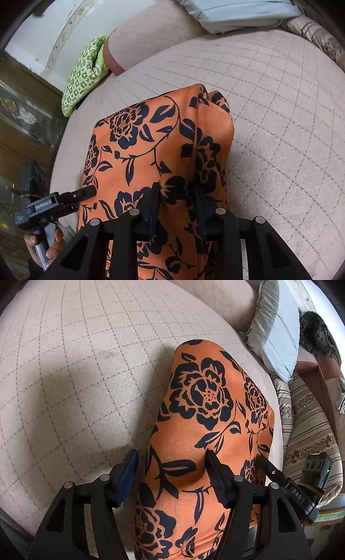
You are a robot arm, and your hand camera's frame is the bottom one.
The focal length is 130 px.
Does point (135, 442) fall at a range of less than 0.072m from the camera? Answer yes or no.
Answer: No.
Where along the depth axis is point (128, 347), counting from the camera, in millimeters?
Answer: 154mm.
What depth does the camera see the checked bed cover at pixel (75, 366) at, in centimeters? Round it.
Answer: 11cm.
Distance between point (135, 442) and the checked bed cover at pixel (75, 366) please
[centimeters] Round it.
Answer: 11cm.
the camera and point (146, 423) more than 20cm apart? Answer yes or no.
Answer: No.
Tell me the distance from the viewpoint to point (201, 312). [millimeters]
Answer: 296mm.
